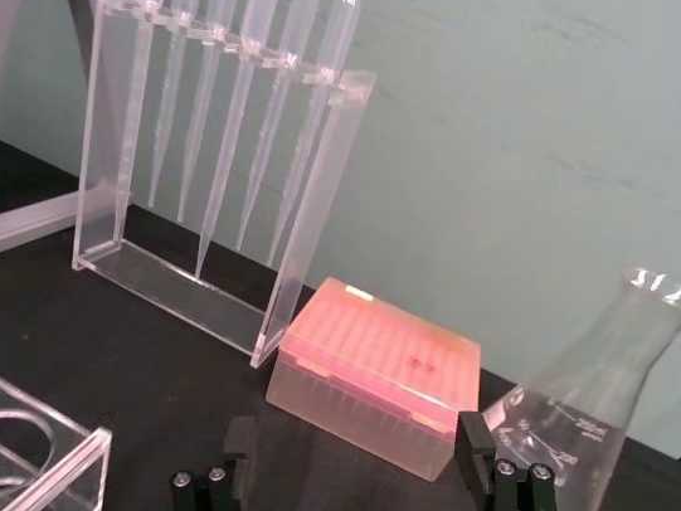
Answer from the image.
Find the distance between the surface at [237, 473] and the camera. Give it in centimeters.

13.8 cm

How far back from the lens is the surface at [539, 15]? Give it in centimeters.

55.9 cm

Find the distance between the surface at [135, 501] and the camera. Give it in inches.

8.6 in

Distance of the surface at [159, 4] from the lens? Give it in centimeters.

27.8 cm

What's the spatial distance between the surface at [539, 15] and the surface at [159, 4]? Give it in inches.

17.5 in

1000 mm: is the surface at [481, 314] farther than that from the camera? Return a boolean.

false

